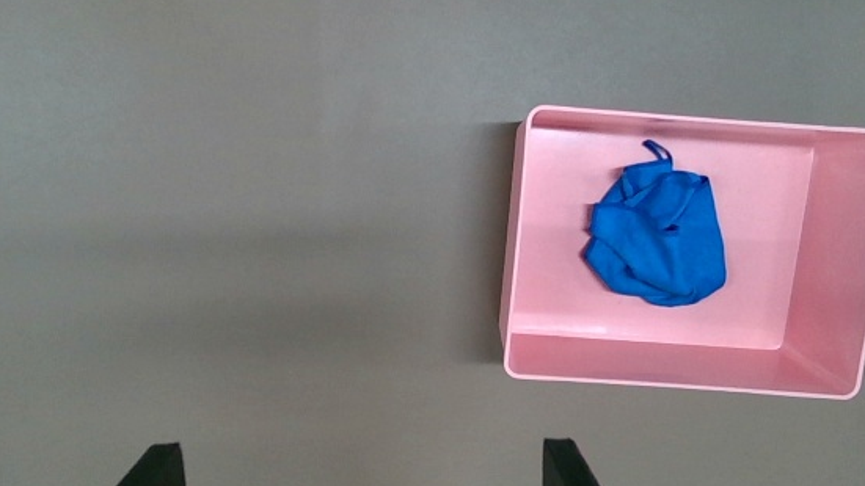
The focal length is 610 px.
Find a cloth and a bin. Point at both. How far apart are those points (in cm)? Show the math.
Cloth: pixel (658, 237), depth ≈ 58.0 cm
Bin: pixel (840, 261), depth ≈ 56.7 cm
Gap in the image plane ≈ 16.9 cm
Depth gap = 58.0 - 56.7 = 1.3 cm
Total distance = sqrt(gap in the image plane^2 + depth gap^2) = sqrt(16.9^2 + 1.3^2) = 16.9 cm
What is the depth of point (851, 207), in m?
0.558
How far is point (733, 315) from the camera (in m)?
0.636
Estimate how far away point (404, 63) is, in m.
0.602
